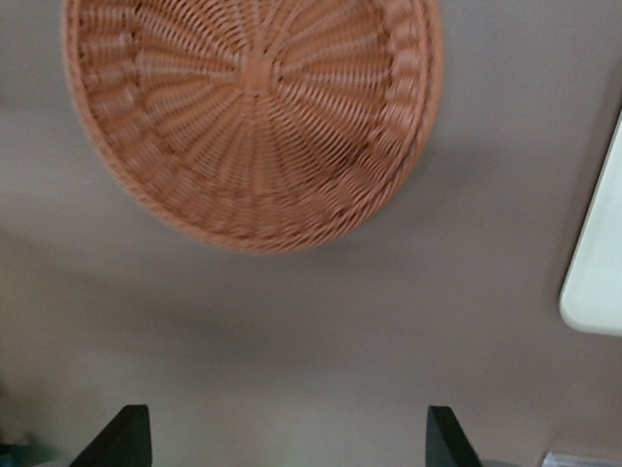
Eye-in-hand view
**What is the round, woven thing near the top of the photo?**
A wicker basket.

**Range to the basket at pixel (x=251, y=98) in centimeters? Round it. Answer in JSON.**
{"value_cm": 42}

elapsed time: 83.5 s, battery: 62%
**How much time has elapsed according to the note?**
83.5 s

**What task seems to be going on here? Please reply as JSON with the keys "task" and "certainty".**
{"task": "unclear; an open gripper is above a surface with a woven item and a pale item on it, perhaps about to pick or place something", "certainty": "low"}

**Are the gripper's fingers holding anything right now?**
No, nothing.

